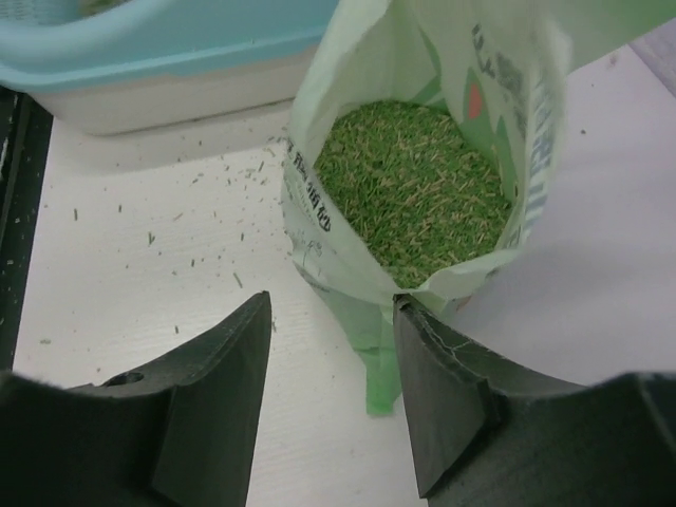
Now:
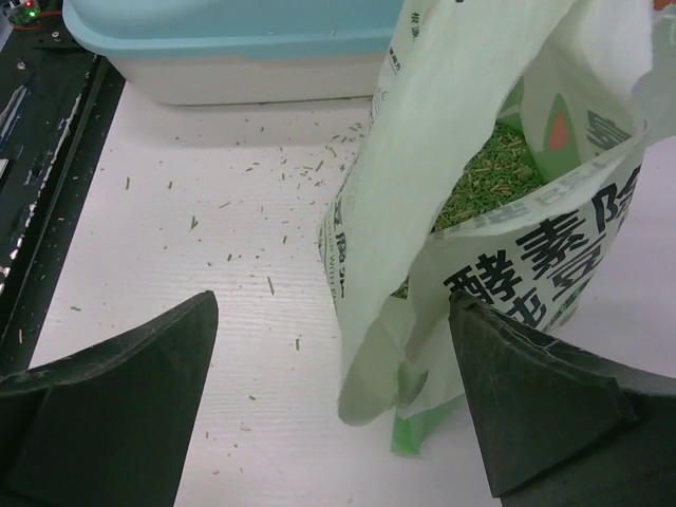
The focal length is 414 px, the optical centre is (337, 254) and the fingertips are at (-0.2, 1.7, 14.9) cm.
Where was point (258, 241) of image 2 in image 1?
[217, 243]
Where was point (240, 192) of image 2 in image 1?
[190, 203]
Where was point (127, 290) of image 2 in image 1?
[96, 314]
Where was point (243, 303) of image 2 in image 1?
[215, 301]
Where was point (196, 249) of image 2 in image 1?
[159, 262]
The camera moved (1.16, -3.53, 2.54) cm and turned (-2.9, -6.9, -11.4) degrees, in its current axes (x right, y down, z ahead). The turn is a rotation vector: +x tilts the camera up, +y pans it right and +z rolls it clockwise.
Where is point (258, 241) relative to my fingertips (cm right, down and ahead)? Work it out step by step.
Same point in image 1: (217, 243)
Lens distortion: small
Corrected for the turn = (217, 243) rotated by (2.9, 6.9, 11.4) degrees = (275, 205)
Disparity in y = 205 − 241 = -36 px
Pixels from centre = 205 − 254 = -49 px
Depth = (focal length × move down − pixels from centre × move ahead) / disparity = (414 × (-3.53) − (-49) × 2.54) / (-36) = (-1461.42 − (-124.46)) / (-36) = -1336.96 / (-36) = 37.1 cm
Right of the camera = (x − centre x) × depth / focal length = (258 − 337) × 37.1 / 414 = -7.1 cm
Down from the camera = (y − centre y) × depth / focal length = (241 − 254) × 37.1 / 414 = -1.2 cm
From the fingertips = (right, down, depth) − fingertips = (-7.1, -1.2, 37.1) − (-0.2, 1.7, 14.9) = (-6.9, -2.9, 22.2) cm
Is that point where the fingertips would close? no
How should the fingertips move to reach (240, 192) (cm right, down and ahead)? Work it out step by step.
Same point in image 1: (190, 203)
Lens distortion: small
Corrected for the turn = (190, 203) rotated by (2.9, 6.9, 11.4) degrees = (257, 161)
Disparity in y = 161 − 192 = -31 px
Pixels from centre = 161 − 254 = -93 px
Depth = (focal length × move down − pixels from centre × move ahead) / disparity = (414 × (-3.53) − (-93) × 2.54) / (-31) = (-1461.42 − (-236.22)) / (-31) = -1225.2 / (-31) = 39.5 cm
Right of the camera = (x − centre x) × depth / focal length = (240 − 337) × 39.5 / 414 = -9.3 cm
Down from the camera = (y − centre y) × depth / focal length = (192 − 254) × 39.5 / 414 = -5.9 cm
From the fingertips = (right, down, depth) − fingertips = (-9.3, -5.9, 39.5) − (-0.2, 1.7, 14.9) = (-9.1, -7.6, 24.6) cm
Is that point where the fingertips would close? no
